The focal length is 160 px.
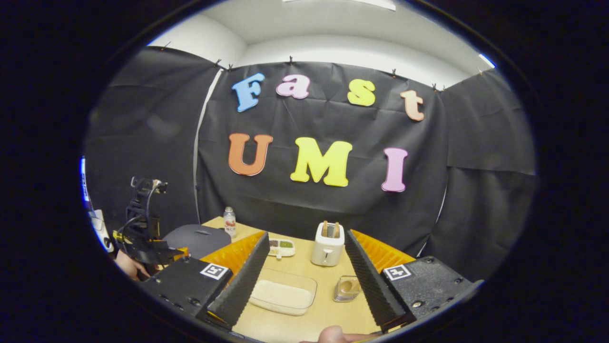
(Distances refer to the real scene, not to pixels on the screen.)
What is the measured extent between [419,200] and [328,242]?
0.764m

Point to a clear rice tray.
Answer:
(283, 291)

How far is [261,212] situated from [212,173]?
0.479 meters

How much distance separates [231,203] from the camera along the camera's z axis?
97.7 centimetres

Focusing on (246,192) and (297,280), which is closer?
(297,280)

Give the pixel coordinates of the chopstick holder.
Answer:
(345, 288)

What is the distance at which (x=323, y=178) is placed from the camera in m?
0.942

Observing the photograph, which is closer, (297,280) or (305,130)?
(297,280)

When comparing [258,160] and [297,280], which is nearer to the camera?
[297,280]

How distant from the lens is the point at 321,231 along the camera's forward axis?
655 mm

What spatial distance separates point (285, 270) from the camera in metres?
0.523

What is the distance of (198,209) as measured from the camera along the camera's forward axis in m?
0.984

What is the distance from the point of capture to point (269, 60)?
0.940 metres

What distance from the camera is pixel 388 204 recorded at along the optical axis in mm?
876

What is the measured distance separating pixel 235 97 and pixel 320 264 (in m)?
1.336

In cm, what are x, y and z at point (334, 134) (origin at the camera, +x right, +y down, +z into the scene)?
(17.8, -29.0, 93.7)

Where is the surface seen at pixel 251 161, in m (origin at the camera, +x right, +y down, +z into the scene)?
(-0.367, -0.097, 0.971)

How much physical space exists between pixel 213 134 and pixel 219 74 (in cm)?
67.8

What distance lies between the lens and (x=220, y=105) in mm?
962
